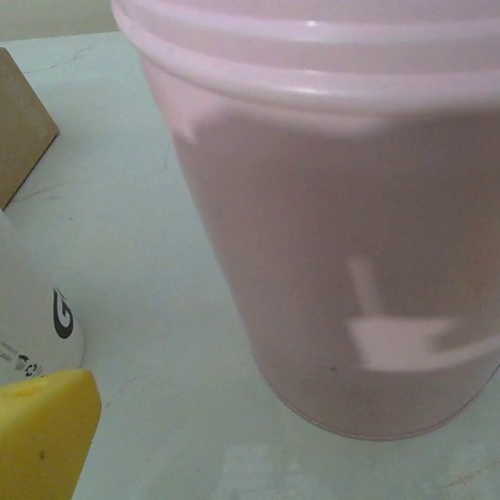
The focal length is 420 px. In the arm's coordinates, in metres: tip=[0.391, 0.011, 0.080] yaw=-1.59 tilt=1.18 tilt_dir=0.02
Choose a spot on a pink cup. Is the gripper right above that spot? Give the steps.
Pink cup: at (403, 173)
Where the gripper would land: (321, 466)
Offset right in the picture ≈ 0.016 m
Offset up in the picture ≈ 0.006 m
Picture right, in the arm's axes = (cos(yaw), sin(yaw)) = (cos(-1.59), sin(-1.59)) = (-0.019, -1.000)
Picture up, in the arm's axes = (-sin(yaw), cos(yaw)) = (1.000, -0.019)
Move = offset right × picture right + offset up × picture up = 0.016 × (-0.019, -1.000) + 0.006 × (1.000, -0.019) = (0.006, -0.016) m
New position = tip + move = (0.391, 0.011) + (0.006, -0.016) = (0.397, -0.005) m
Length of the move = √(0.006² + (-0.016)²) = 0.017 m
Lined up (within 0.02 m)? 0.017 < 0.02, so yes
